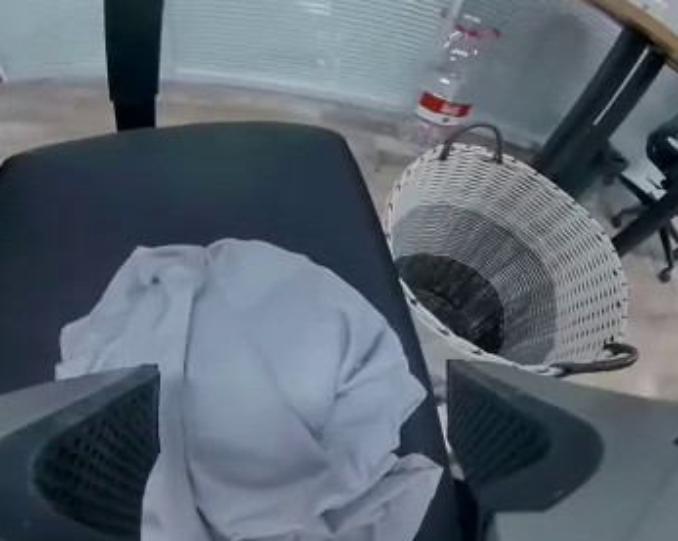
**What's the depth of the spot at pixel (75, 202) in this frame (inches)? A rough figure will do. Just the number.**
8

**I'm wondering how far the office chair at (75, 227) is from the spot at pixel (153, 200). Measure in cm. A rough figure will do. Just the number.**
8

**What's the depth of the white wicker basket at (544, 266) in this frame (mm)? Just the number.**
576

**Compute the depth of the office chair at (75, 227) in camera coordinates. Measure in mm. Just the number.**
207

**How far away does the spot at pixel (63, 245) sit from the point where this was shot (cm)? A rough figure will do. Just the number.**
20

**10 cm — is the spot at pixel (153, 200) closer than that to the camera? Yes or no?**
No.

